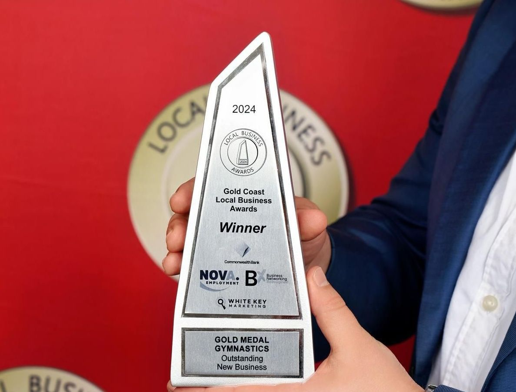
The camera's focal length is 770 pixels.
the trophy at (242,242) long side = 245 millimeters
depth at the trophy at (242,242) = 550 millimeters
